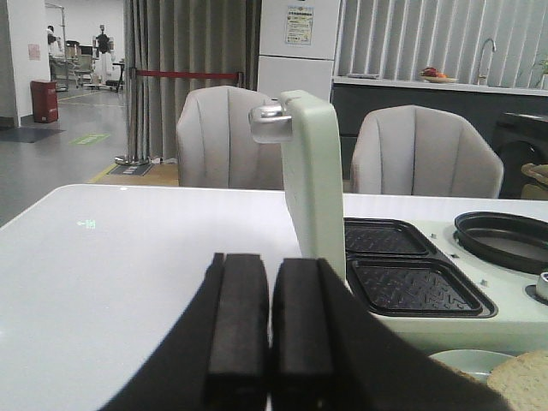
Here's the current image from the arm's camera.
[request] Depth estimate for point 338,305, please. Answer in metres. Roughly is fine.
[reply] Roughly 0.09m from the viewpoint.
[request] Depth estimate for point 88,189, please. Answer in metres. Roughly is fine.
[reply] Roughly 0.84m from the viewpoint.
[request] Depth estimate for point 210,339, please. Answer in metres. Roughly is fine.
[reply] Roughly 0.08m from the viewpoint.
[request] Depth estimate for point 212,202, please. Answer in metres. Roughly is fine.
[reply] Roughly 0.82m from the viewpoint.
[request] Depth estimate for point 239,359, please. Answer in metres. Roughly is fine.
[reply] Roughly 0.08m from the viewpoint.
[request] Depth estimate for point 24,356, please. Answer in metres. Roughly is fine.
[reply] Roughly 0.38m from the viewpoint.
